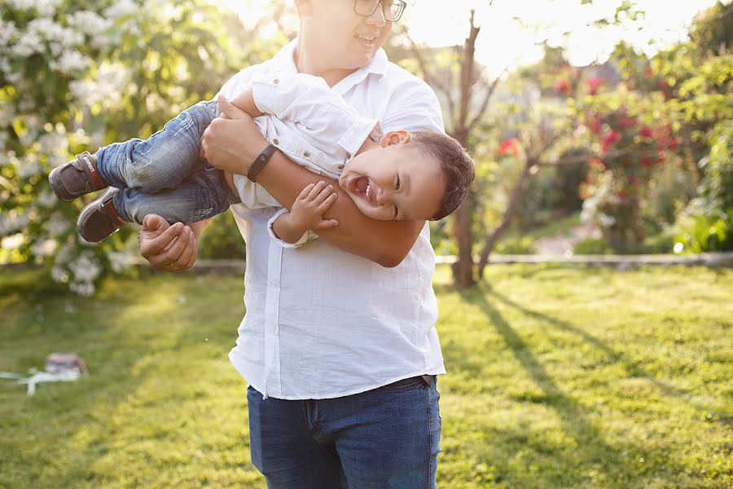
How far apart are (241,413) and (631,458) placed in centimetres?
191

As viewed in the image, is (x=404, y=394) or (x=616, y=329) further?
(x=616, y=329)

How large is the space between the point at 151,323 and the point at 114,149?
12.4ft

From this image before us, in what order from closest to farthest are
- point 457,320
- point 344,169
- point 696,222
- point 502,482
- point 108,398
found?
1. point 344,169
2. point 502,482
3. point 108,398
4. point 457,320
5. point 696,222

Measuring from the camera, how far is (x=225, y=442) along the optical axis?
326cm

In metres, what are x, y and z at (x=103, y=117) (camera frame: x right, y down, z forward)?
(-2.10, -1.01, 5.41)

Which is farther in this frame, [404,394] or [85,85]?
[85,85]

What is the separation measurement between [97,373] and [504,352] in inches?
100

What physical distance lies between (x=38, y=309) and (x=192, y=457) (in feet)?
10.9

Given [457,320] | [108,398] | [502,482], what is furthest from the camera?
[457,320]

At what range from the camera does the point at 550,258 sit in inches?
259

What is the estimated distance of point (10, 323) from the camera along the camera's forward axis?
5434 mm

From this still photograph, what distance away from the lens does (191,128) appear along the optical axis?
1.60 meters

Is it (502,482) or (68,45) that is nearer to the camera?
(502,482)

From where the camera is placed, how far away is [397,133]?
144 centimetres

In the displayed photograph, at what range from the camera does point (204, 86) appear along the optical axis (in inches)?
245

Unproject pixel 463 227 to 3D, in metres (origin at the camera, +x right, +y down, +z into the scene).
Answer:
(0.84, -0.14, 5.89)

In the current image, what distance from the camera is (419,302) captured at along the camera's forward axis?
1.52 m

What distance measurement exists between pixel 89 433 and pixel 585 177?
9353 mm

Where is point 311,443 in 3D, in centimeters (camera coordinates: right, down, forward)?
(-13, 46, 158)

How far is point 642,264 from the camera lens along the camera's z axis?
19.8ft

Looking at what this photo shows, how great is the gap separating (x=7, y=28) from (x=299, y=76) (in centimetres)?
468

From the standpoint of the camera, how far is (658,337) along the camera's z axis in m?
4.19
